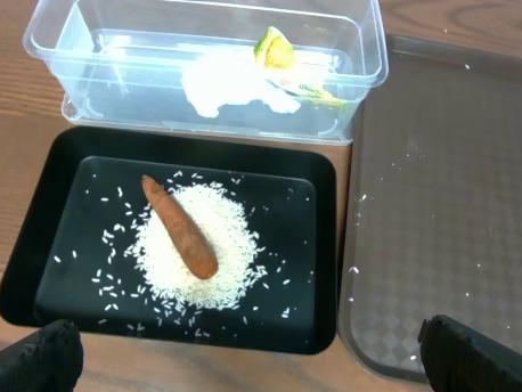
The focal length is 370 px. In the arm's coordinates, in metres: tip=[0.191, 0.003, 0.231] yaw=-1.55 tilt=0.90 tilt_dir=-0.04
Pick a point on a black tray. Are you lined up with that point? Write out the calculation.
Black tray: pixel (100, 160)
Going straight down, the gripper lands at: (224, 366)
Offset right in the picture ≈ -0.136 m
Offset up in the picture ≈ 0.196 m
Picture right, in the arm's axes = (cos(yaw), sin(yaw)) = (cos(-1.55), sin(-1.55)) = (0.021, -1.000)
Picture up, in the arm's axes = (-sin(yaw), cos(yaw)) = (1.000, 0.021)
Move = offset right × picture right + offset up × picture up = -0.136 × (0.021, -1.000) + 0.196 × (1.000, 0.021) = (0.193, 0.140) m
Goal = tip + move = (0.191, 0.003) + (0.193, 0.140) = (0.384, 0.143) m
Distance to move = √(0.193² + 0.140²) = 0.238 m
Lined up (within 0.02 m)? 0.238 ≥ 0.02, so no
